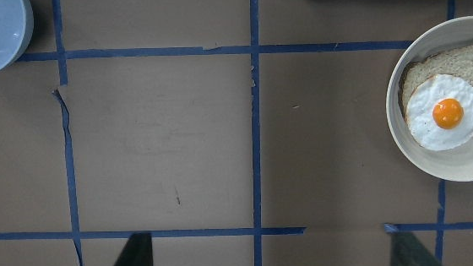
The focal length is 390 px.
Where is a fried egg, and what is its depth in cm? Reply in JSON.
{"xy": [444, 108], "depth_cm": 45.9}
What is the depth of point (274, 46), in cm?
48.4
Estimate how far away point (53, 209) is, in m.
0.515
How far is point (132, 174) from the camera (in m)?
0.508
